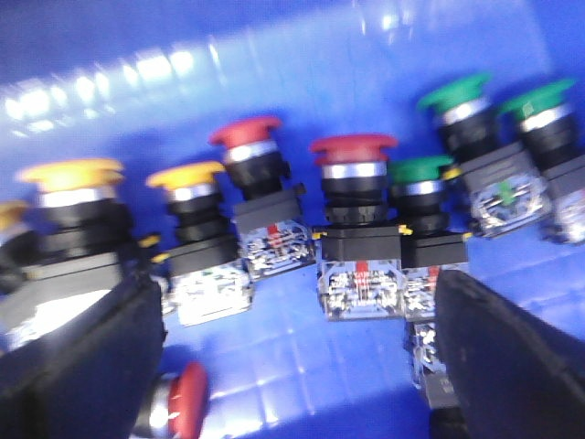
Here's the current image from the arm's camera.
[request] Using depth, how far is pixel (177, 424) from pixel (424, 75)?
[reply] About 21.4 cm, straight-line.
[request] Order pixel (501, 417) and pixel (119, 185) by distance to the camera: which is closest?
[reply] Closer: pixel (501, 417)
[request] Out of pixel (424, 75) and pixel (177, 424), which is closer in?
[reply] Pixel (177, 424) is nearer.
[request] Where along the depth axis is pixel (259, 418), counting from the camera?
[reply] Around 23.7 cm.
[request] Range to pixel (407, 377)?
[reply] It's roughly 23.7 cm from the lens.
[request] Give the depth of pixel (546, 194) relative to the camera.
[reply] I'd say 21.6 cm.
